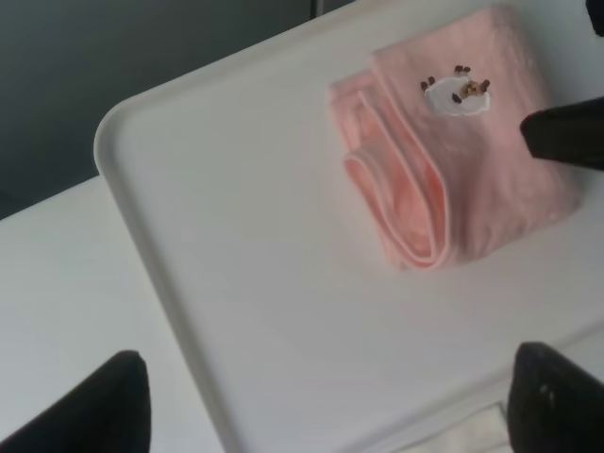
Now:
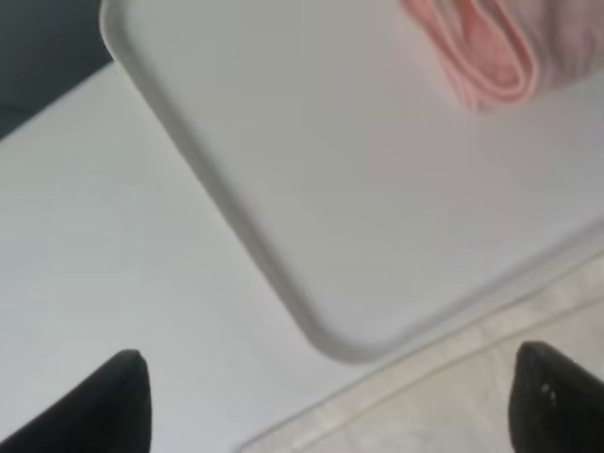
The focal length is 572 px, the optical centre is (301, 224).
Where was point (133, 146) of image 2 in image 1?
[99, 251]
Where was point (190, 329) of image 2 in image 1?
hidden
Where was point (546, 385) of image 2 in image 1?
on the gripper
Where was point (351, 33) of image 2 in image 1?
[307, 189]
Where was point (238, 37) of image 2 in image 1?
[212, 174]
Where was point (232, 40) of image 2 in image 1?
[206, 176]
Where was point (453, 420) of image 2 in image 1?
out of view
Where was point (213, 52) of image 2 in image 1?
[188, 183]
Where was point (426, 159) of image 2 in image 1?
[354, 304]
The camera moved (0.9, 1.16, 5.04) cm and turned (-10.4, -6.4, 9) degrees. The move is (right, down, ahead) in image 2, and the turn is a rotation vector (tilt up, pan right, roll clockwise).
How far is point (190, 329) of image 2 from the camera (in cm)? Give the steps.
Match in image 1: hidden, so can't triangulate
Estimated depth ≈ 34.8 cm
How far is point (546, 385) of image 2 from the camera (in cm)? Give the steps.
Match in image 1: it moves with the camera, so can't triangulate
Estimated depth ≈ 9.4 cm
